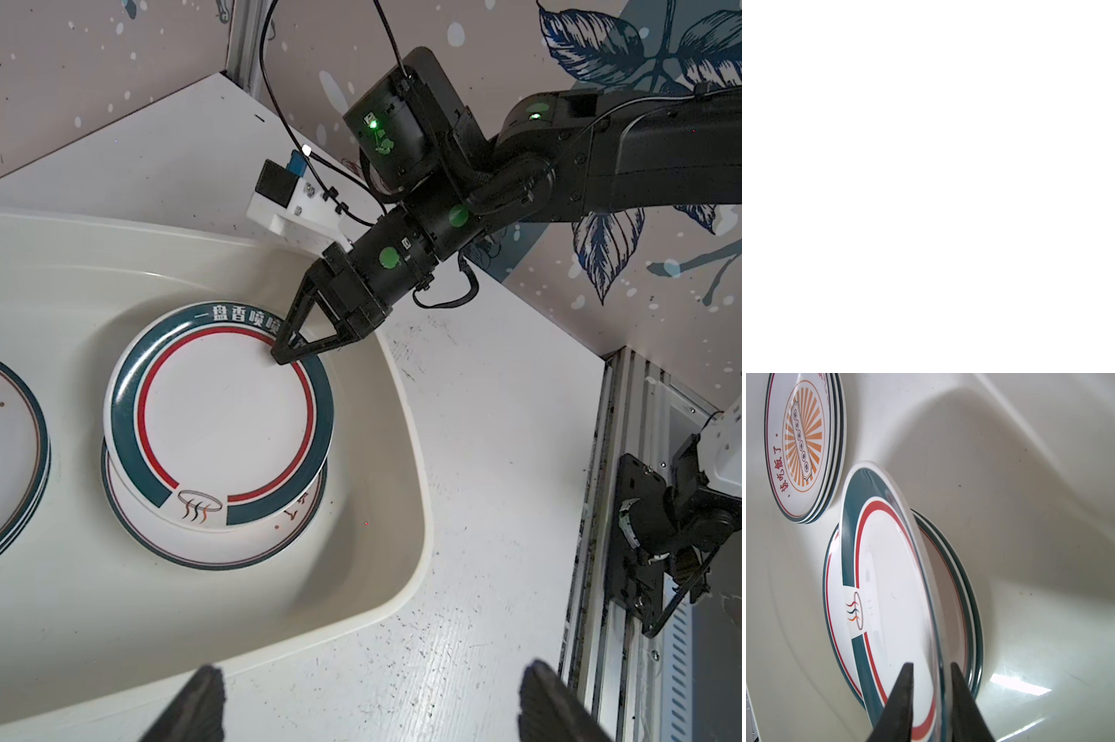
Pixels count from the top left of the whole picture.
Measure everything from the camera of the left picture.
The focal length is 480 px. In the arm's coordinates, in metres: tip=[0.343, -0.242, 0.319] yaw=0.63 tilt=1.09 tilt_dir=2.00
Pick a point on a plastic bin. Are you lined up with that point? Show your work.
Plastic bin: at (65, 621)
Where the gripper would land if lowered vertically: (213, 733)
Offset right in the picture ≈ -0.108 m
Offset up in the picture ≈ 0.060 m
Picture right, in the arm's axes = (cos(yaw), sin(yaw)) = (cos(0.63), sin(0.63)) = (0.808, 0.589)
Picture up, in the arm's axes = (-sin(yaw), cos(yaw)) = (-0.589, 0.808)
Move = offset right × picture right + offset up × picture up = -0.108 × (0.808, 0.589) + 0.060 × (-0.589, 0.808) = (-0.123, -0.015) m
Target = tip + move = (0.343, -0.242) + (-0.123, -0.015) = (0.220, -0.257) m
Length of the move = √((-0.123)² + (-0.015)²) = 0.124 m
Lined up (within 0.02 m)? 0.124 ≥ 0.02, so no
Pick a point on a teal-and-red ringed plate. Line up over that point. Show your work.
Teal-and-red ringed plate: at (222, 424)
Where the gripper would land if lowered vertically: (213, 733)
Offset right in the picture ≈ -0.031 m
Offset up in the picture ≈ 0.212 m
Picture right, in the arm's axes = (cos(yaw), sin(yaw)) = (cos(0.63), sin(0.63)) = (0.808, 0.589)
Picture up, in the arm's axes = (-sin(yaw), cos(yaw)) = (-0.589, 0.808)
Move = offset right × picture right + offset up × picture up = -0.031 × (0.808, 0.589) + 0.212 × (-0.589, 0.808) = (-0.150, 0.153) m
Target = tip + move = (0.343, -0.242) + (-0.150, 0.153) = (0.193, -0.089) m
Length of the move = √((-0.150)² + 0.153²) = 0.214 m
Lined up to begin with (within 0.02 m)? 0.214 ≥ 0.02, so no
